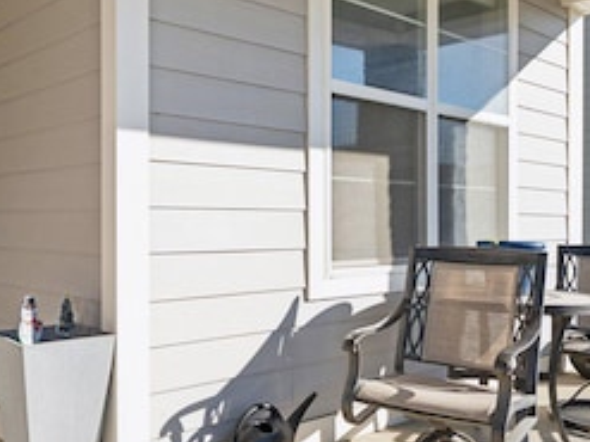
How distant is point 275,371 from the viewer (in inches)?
130

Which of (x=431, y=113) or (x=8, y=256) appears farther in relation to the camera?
(x=431, y=113)

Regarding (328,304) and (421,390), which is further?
(328,304)

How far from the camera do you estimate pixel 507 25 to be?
5011 mm

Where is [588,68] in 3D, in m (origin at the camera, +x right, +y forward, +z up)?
(3.80, 9.79, 2.01)

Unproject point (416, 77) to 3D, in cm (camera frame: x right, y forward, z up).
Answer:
(69, 423, 84)

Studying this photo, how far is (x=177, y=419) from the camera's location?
2883mm

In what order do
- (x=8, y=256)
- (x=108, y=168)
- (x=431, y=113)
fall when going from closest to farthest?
(x=108, y=168) < (x=8, y=256) < (x=431, y=113)

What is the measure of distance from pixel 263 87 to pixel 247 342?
115 centimetres

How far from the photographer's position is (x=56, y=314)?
308cm

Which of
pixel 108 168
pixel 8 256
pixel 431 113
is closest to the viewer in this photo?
pixel 108 168

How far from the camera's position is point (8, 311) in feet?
11.4

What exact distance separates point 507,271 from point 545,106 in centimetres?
256

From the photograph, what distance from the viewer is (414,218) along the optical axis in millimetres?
4224

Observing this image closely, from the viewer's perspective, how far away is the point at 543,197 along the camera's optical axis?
17.7 feet

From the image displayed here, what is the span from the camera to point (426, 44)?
429 cm

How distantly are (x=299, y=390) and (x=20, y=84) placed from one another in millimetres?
1996

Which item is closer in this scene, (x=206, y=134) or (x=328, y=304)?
(x=206, y=134)

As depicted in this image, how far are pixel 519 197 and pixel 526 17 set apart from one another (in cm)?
127

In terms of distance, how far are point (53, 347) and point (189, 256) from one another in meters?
0.69

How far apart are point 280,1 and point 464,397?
191 centimetres

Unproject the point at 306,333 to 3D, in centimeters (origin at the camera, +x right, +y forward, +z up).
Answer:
(4, 344, -54)

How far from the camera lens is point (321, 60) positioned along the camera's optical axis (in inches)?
138
